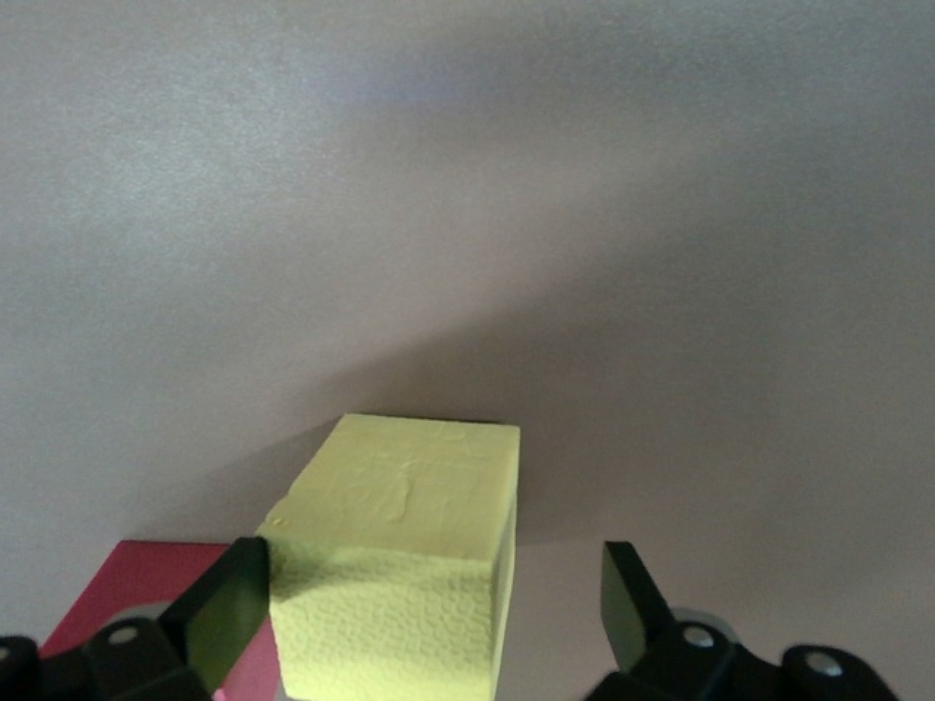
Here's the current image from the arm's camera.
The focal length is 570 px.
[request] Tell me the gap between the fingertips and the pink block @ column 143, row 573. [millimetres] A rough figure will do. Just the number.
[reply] 117
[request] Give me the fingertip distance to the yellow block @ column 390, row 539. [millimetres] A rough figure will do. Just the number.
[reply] 29
